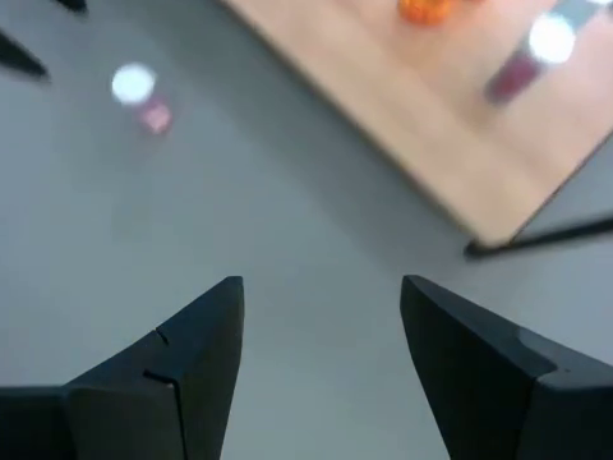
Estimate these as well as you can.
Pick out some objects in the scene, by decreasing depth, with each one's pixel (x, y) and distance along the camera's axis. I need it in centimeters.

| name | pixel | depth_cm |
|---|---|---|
| small bottle with white cap | [133, 86] | 28.1 |
| small bottle with white cap | [549, 42] | 23.0 |

